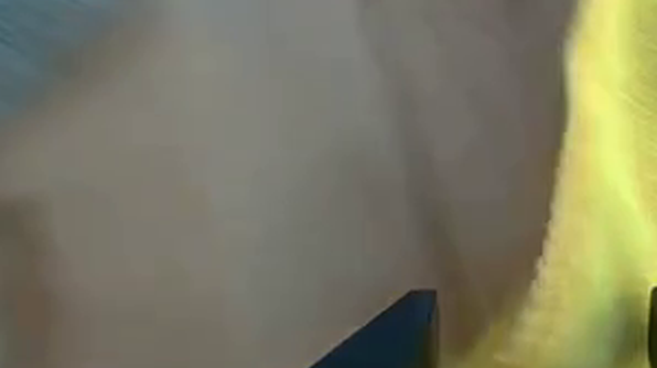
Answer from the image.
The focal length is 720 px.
**How much distance separates the camera from point <27, 164> (centimeters)? Format: JSON**
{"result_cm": 15.4}

**Between point <629, 234> and point <192, 228>, how far is it (centimeters)? Format: JSON**
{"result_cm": 8.2}

**Which has the larger distance to the camera, point <18, 265> or point <629, 234>? Format: JSON**
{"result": "point <18, 265>"}

**Any idea how far point <289, 98> is from point <653, 311> (centimeters)? Format: JSON**
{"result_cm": 8.1}

**Quick one: depth of point <653, 311> (centimeters)? Format: JSON**
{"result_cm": 9.6}

**Give me the range from the camera to point <289, 98>. (Unit: centimeters) Format: JSON**
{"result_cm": 14.6}

**Please report the distance between the lens and point <230, 7>. (Unit: centimeters) Format: JSON**
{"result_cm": 15.2}

**What is the true 3D distance from point <27, 164> to point <18, 265> (centimeters)? Format: JSON**
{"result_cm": 2.0}

